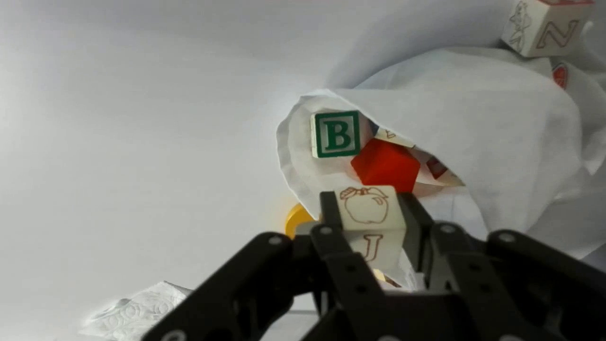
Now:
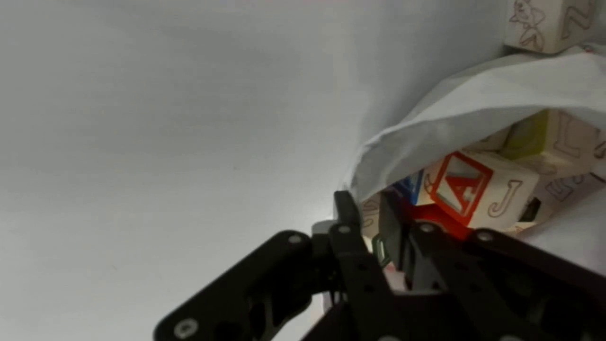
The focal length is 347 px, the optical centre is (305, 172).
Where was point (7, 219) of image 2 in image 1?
[90, 30]
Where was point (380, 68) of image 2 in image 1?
[387, 20]
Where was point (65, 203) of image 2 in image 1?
[129, 34]
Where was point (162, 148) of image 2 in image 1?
[206, 19]
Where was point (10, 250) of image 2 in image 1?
[85, 53]
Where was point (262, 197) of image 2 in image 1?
[266, 88]
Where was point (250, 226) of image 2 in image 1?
[250, 107]
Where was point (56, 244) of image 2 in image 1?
[115, 61]
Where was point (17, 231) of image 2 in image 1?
[93, 41]
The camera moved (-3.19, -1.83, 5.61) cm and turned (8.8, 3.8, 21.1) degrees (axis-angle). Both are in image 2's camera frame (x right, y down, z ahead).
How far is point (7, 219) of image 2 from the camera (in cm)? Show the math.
Same point in image 1: (90, 30)
Lens distortion: small
Corrected for the turn = (90, 30) rotated by (-8.8, -3.8, -21.1) degrees = (37, 173)
Shift in y = 173 - 219 = -46 px
Pixels from centre = 173 - 172 = 1 px
Depth = (focal length × move down - pixels from centre × move ahead) / shift = (347 × (-1.83) - 1 × 5.61) / (-46) = (-635.01 - 5.61) / (-46) = -640.62 / (-46) = 13.9 cm
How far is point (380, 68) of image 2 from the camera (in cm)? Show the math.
Same point in image 1: (387, 20)
Lens distortion: small
Corrected for the turn = (387, 20) rotated by (-8.8, -3.8, -21.1) degrees = (313, 66)
Shift in x = 313 - 380 = -67 px
Pixels from centre = 313 - 305 = 8 px
Depth = (focal length × move right - pixels from centre × move ahead) / shift = (347 × (-3.19) - 8 × 5.61) / (-67) = (-1106.93 - 44.88) / (-67) = -1151.81 / (-67) = 17.2 cm
